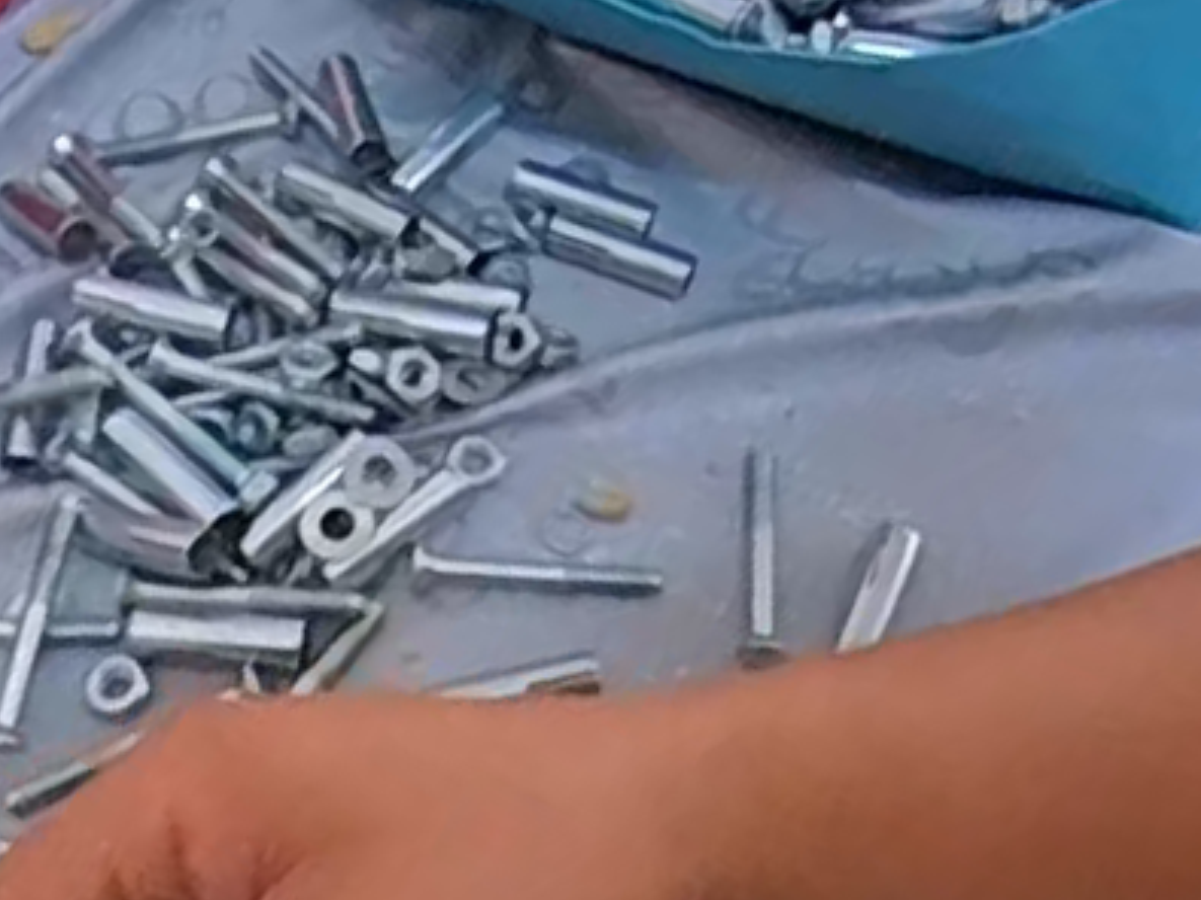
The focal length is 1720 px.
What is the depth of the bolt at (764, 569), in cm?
40.2
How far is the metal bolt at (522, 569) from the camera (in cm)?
39.8
